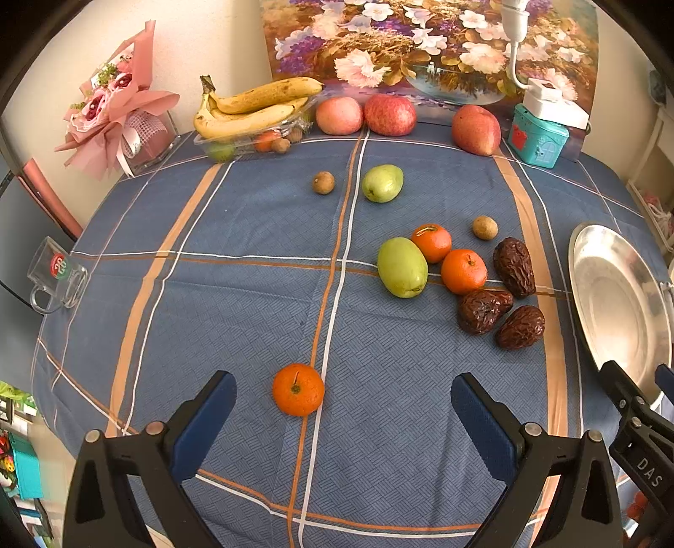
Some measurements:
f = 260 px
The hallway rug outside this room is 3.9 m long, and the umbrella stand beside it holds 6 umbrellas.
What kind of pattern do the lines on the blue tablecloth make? Orange and white crossing stripes
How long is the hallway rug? The hallway rug is 3.9 m long.
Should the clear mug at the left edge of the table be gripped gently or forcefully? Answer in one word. Gently
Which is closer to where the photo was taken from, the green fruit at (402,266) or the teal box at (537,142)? the green fruit
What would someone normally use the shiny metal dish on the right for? It is normally used for holding or serving food.
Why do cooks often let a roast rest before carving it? Resting helps the meat keep its juices when it is sliced.
